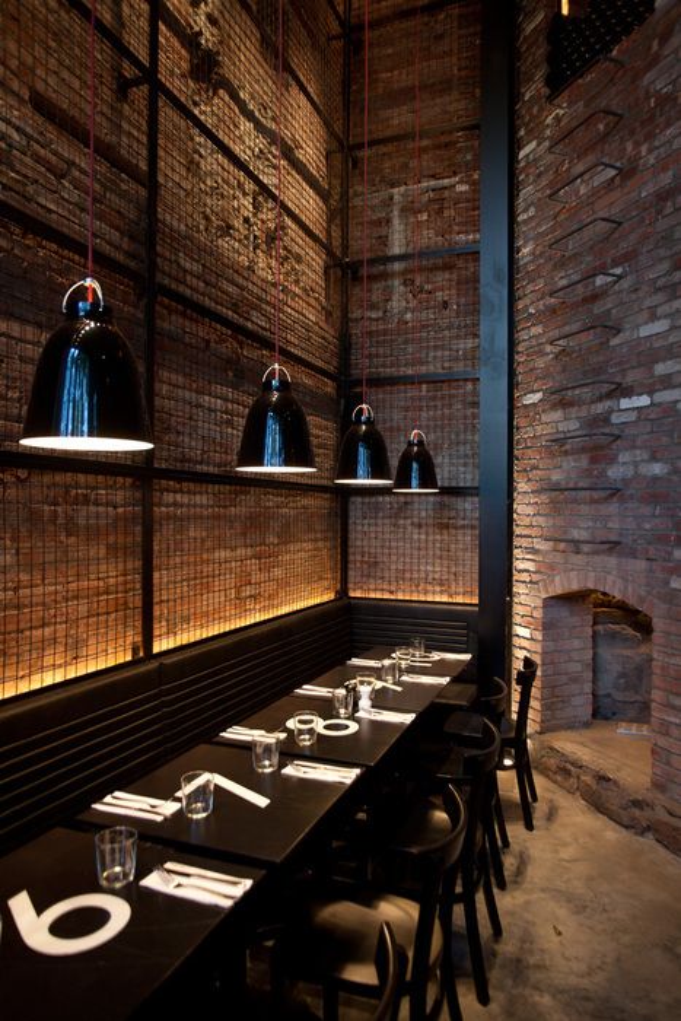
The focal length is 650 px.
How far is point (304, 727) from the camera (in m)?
2.523
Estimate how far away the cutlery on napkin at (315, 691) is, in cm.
332.4
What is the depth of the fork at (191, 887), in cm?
158.3
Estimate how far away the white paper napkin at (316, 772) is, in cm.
224.8
